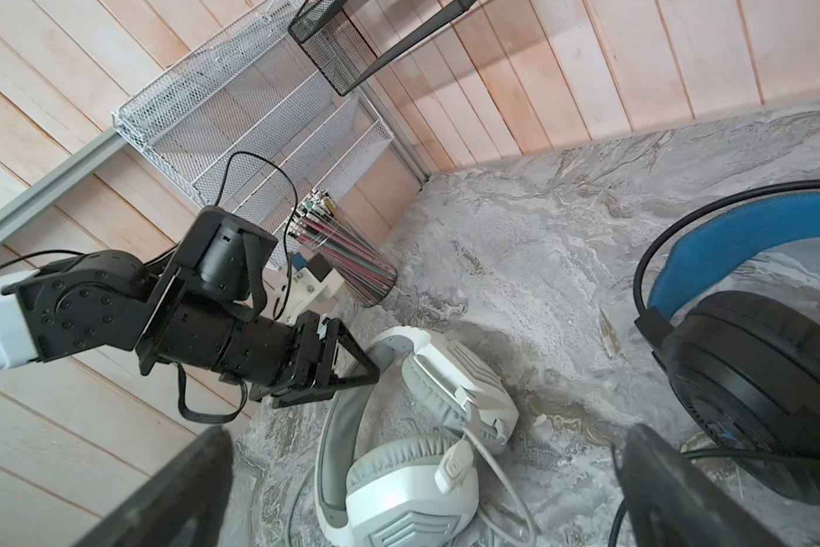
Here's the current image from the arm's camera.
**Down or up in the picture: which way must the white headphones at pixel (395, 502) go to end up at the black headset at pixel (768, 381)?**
up

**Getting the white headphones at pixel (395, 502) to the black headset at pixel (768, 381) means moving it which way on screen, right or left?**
right

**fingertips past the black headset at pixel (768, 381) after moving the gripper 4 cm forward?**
no

